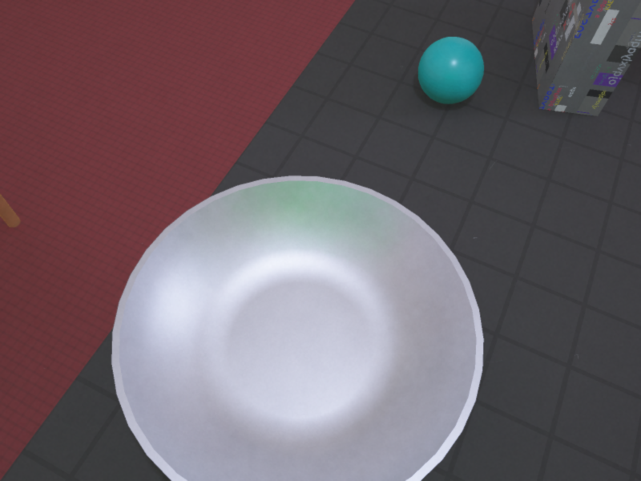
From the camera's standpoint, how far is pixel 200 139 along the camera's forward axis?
141.9cm

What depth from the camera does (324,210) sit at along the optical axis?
285 mm

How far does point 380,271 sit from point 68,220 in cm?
117.0

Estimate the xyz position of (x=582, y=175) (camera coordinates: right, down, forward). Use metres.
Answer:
(0.155, -0.038, 0.330)

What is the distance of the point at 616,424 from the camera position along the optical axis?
0.834 feet

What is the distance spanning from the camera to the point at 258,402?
251mm

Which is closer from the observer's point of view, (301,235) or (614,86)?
(301,235)

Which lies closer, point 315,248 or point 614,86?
point 315,248

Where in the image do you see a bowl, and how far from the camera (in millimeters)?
[297,338], 267 millimeters

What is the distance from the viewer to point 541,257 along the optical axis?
30.0 centimetres

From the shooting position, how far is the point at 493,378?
10.39 inches

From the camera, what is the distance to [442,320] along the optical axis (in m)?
0.257

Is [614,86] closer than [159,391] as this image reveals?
No

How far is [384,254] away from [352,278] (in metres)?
0.021

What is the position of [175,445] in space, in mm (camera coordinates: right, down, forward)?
(-57, 81, 221)

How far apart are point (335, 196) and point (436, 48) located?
0.122 meters

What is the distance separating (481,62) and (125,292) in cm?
24.1

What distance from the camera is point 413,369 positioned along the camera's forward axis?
25.5 centimetres
